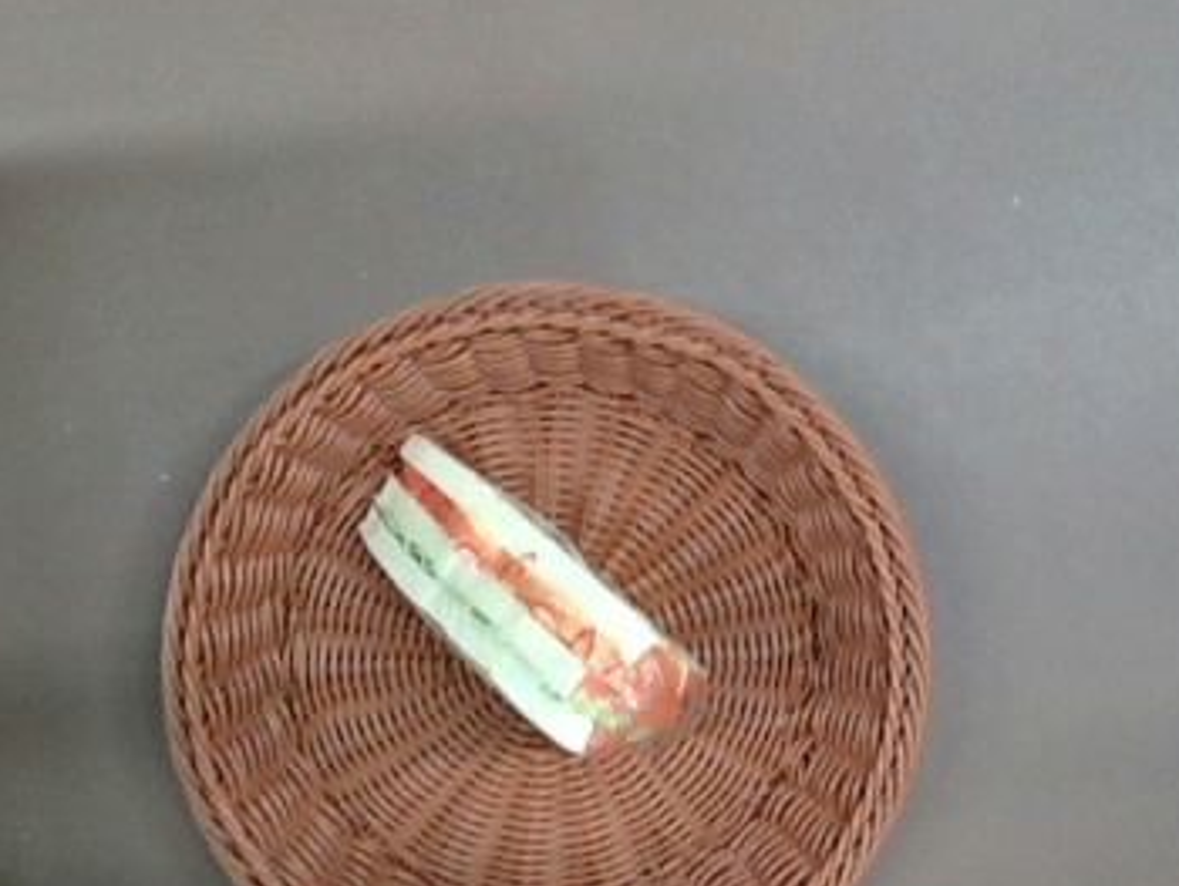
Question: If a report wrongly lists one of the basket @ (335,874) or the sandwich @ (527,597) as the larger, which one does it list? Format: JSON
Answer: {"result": "the sandwich"}

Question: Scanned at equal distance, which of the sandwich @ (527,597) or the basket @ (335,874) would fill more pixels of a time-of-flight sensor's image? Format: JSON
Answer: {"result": "the basket"}

